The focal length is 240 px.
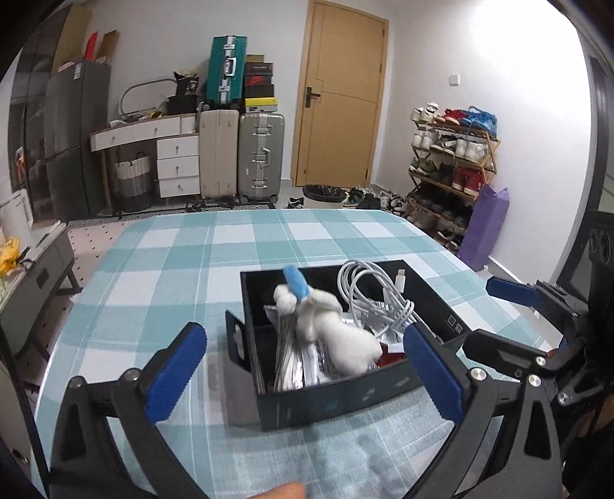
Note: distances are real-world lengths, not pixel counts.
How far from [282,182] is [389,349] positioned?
7.643 ft

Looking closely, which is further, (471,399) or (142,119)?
(142,119)

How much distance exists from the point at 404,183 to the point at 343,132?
0.823 metres

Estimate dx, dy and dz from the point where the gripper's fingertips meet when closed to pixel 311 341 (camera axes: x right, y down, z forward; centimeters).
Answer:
(0.5, 2.9, 3.6)

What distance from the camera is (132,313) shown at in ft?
0.733

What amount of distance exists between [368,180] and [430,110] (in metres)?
1.308

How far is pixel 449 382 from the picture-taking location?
0.212 feet

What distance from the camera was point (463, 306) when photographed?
0.982 feet

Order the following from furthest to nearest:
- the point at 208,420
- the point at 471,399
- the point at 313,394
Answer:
the point at 208,420 > the point at 313,394 > the point at 471,399

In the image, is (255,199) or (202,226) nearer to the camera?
(202,226)

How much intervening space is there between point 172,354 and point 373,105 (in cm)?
272.6

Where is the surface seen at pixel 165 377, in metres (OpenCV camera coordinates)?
(-0.052, 0.046, 0.068)

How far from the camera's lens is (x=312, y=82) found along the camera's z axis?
1.834 metres

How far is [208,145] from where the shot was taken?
151.8cm

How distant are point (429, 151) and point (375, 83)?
126.6cm

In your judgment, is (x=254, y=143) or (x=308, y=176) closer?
(x=254, y=143)

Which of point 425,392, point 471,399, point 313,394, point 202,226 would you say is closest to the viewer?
point 471,399

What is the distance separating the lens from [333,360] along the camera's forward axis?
15.3 cm

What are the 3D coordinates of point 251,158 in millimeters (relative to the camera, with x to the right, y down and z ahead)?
(-416, -739, 1657)

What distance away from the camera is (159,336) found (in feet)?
0.674

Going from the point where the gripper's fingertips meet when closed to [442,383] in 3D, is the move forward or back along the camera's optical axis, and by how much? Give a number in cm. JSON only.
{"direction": "back", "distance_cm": 6.1}

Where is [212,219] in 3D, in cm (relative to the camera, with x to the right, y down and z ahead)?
(-19.8, -7.6, 47.2)

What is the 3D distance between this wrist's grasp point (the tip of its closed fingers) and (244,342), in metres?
0.069

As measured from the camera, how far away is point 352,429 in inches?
5.96

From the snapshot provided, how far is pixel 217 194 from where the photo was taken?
1751 mm

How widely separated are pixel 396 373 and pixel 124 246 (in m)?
0.459

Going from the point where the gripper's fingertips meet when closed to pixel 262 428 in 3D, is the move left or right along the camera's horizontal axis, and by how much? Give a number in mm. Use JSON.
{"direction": "left", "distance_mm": 32}
